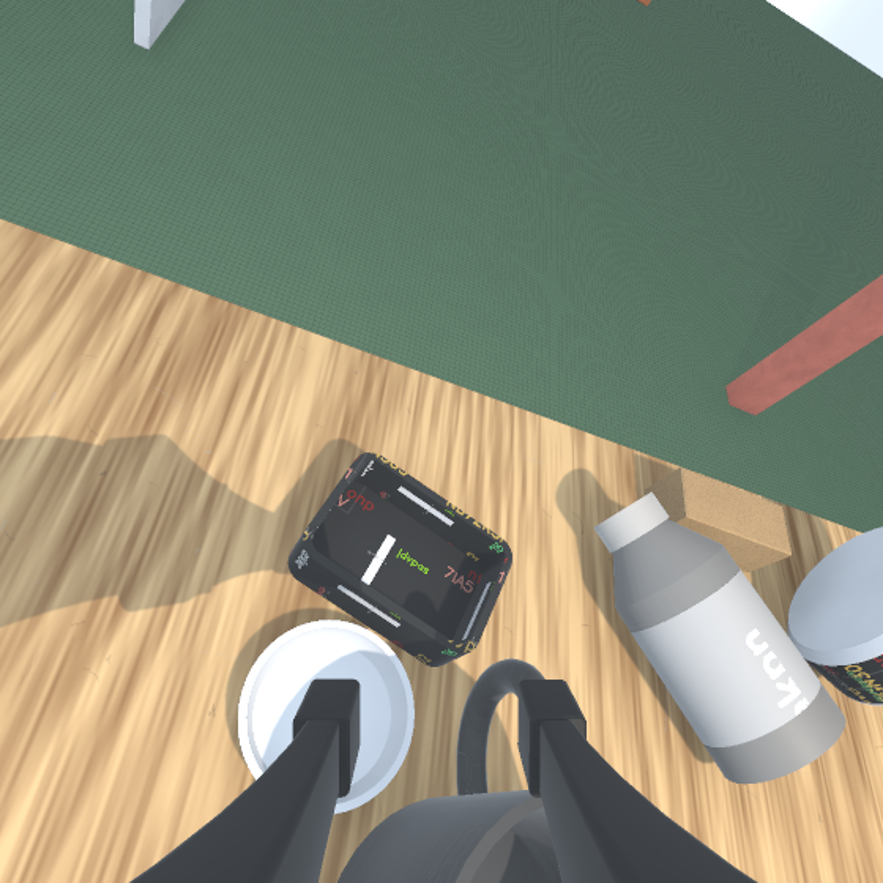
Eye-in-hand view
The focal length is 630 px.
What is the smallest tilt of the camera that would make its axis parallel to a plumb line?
39 degrees
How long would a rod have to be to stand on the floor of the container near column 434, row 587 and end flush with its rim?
20 mm
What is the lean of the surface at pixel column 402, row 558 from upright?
90 degrees
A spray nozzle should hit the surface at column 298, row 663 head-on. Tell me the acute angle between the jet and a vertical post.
0 degrees
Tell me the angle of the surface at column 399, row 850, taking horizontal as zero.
90 degrees
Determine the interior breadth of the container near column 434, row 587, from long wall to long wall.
44 mm
